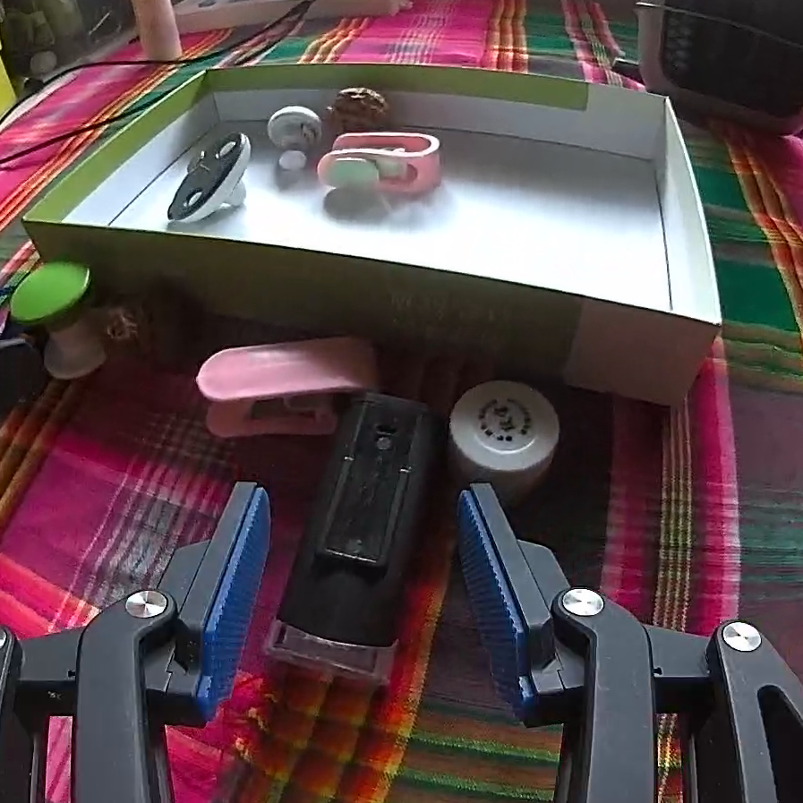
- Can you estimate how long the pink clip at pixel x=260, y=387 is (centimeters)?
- 4.3 centimeters
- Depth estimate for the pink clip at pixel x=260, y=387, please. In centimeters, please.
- 13.6 centimeters
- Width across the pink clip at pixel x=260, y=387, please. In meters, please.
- 0.025 meters
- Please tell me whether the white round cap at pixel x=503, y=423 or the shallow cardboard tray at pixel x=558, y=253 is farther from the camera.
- the shallow cardboard tray
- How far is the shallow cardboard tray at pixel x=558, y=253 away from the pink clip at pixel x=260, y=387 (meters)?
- 0.118 meters
